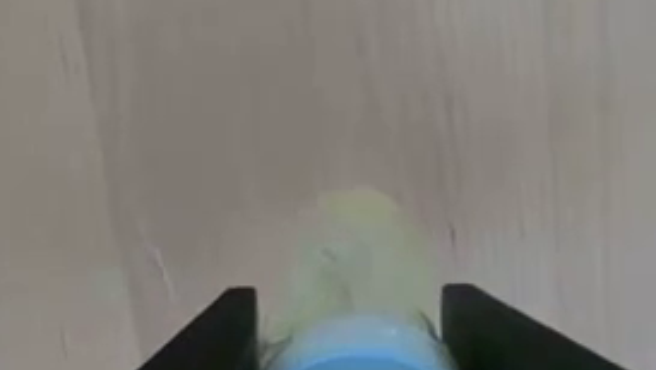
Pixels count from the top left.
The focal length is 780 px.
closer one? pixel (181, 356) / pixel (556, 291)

Pixel (181, 356)

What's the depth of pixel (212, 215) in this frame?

16.6 cm

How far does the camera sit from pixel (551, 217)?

16.6 cm

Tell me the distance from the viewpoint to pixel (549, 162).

16.3 cm

